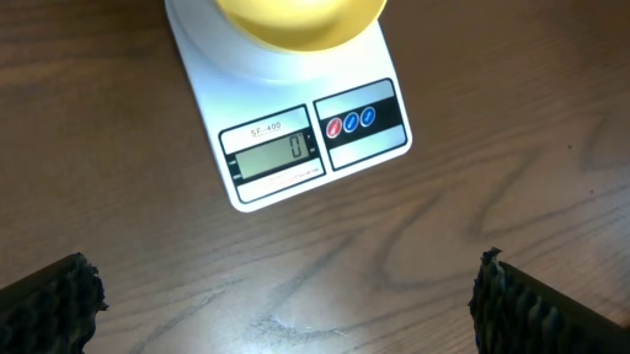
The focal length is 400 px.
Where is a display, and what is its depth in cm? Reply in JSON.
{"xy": [271, 155], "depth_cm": 28.9}
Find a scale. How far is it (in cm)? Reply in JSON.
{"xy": [304, 117], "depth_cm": 29.5}
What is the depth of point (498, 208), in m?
0.35
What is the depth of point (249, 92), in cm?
28.3
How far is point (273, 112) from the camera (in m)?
0.29
